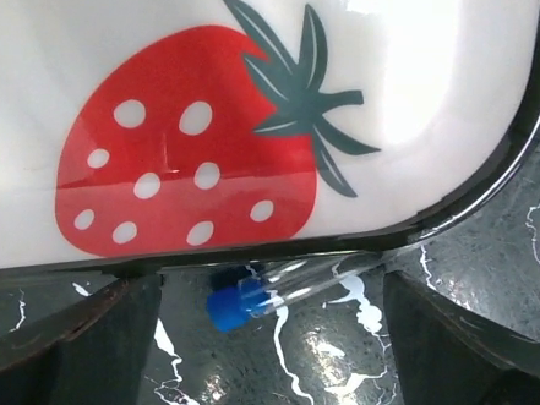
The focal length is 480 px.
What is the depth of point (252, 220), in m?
0.129
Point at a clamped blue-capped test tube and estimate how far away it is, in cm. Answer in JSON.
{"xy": [282, 284], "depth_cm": 14.8}
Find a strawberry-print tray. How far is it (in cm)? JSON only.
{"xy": [159, 89], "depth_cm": 11.8}
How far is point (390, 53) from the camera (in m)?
0.114
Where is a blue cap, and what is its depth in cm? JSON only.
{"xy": [233, 304], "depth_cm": 15.1}
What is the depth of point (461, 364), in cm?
9.0
